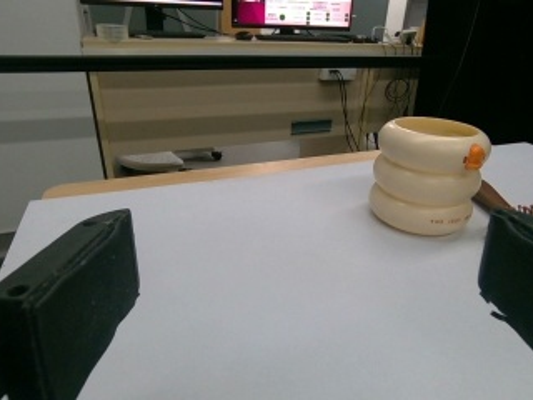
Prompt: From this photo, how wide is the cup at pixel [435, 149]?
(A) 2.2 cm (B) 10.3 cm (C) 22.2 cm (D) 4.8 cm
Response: B

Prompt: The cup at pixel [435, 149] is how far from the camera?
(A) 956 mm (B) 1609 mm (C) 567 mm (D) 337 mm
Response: D

